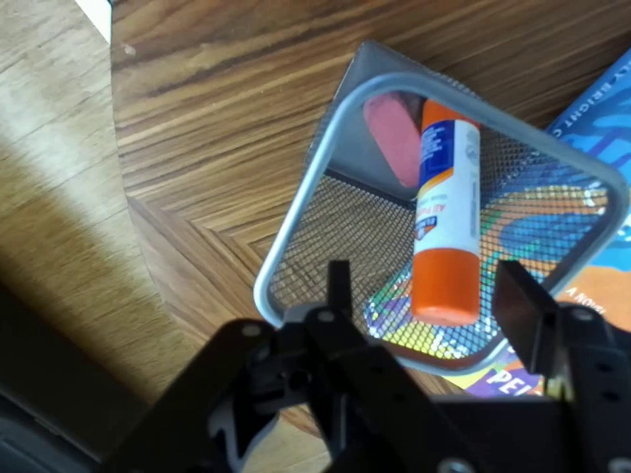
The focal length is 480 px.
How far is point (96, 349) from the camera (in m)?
1.562
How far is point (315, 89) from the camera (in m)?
0.231
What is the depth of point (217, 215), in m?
0.269
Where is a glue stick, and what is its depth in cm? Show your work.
Location: (445, 260)
Endpoints: (416, 212), (478, 214)
Size in pixels = sqrt((478 - 416)^2 + (214 - 212)^2) = 62 px
Physical size: about 2.6 cm
Distance from the camera = focal length * physical size / size in pixels = 480 * 2.6 / 62 = 20.1 cm
